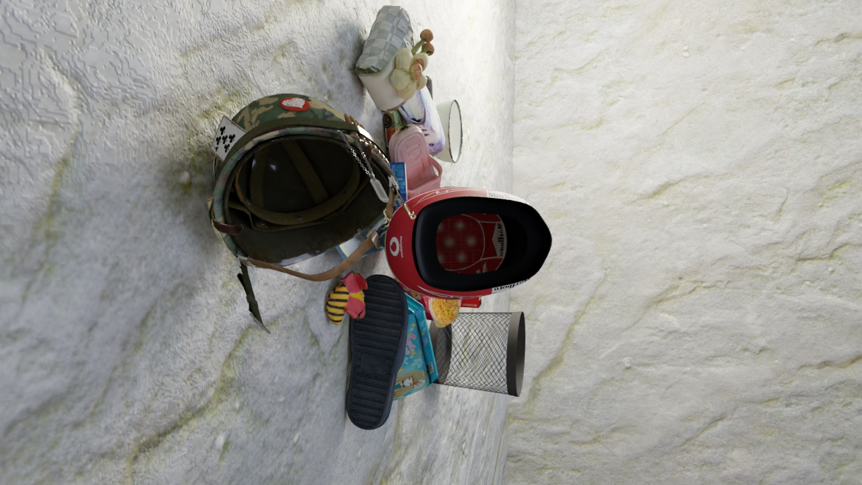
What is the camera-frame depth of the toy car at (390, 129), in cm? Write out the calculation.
Opposite edges: (389, 110), (394, 161)
True size parallel to the image plane ≈ 10.1 cm
Size in the image = √((394 - 389)² + (161 - 110)²) = 51 px
Focal length ≈ 620 px
Depth = focal length · true size / size in the image = 620 · 10.1 / 51 = 122.8 cm
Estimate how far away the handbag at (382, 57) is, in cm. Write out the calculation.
Opposite edges: (390, 5), (381, 111)
True size parallel to the image plane ≈ 18.5 cm
Size in the image = √((390 - 381)² + (111 - 5)²) = 106 px
Depth = focal length · true size / size in the image = 620 · 18.5 / 106 = 108.2 cm
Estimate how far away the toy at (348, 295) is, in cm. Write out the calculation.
Opposite edges: (351, 271), (351, 318)
True size parallel to the image plane ≈ 7.5 cm
Size in the image = 318 - 271 = 47 px
Depth = focal length · true size / size in the image = 620 · 7.5 / 47 = 98.9 cm
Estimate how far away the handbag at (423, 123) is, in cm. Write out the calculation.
Opposite edges: (411, 97), (443, 149)
True size parallel to the image plane ≈ 12.5 cm
Size in the image = √((443 - 411)² + (149 - 97)²) = 61 px
Depth = focal length · true size / size in the image = 620 · 12.5 / 61 = 127.0 cm
